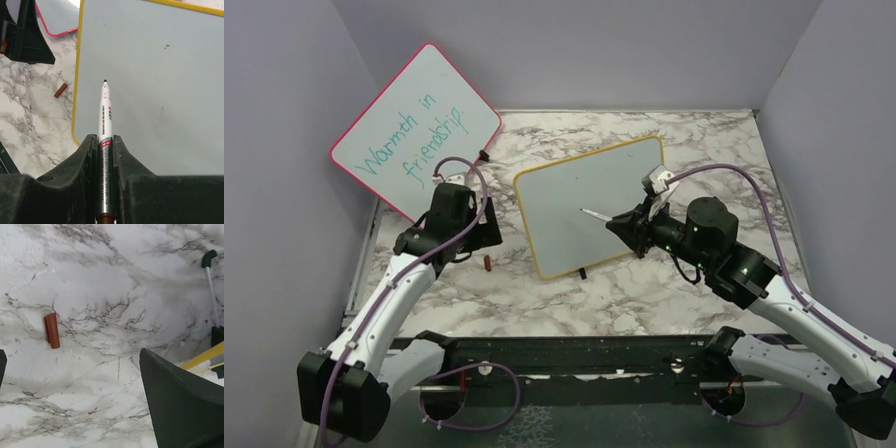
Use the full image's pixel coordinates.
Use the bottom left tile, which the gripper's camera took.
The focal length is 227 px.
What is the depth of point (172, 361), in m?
0.31
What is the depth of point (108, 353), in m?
0.29
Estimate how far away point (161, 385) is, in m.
0.11
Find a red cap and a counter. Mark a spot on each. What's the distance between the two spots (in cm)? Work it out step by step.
Red cap: pixel (51, 330), depth ≈ 26.1 cm
Counter: pixel (110, 265), depth ≈ 27.0 cm
Offset across the image ≈ 10.3 cm
Depth offset = 27.0 - 26.1 = 0.9 cm
Straight-line distance = sqrt(offset across the image^2 + depth offset^2) = sqrt(10.3^2 + 0.9^2) = 10.3 cm
